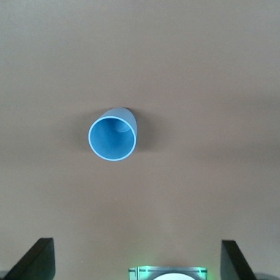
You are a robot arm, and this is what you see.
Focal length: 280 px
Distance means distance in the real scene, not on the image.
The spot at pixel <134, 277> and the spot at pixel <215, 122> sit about 45cm from each other.
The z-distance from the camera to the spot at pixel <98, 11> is 50cm.
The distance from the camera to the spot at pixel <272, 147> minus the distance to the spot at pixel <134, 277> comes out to -15cm.
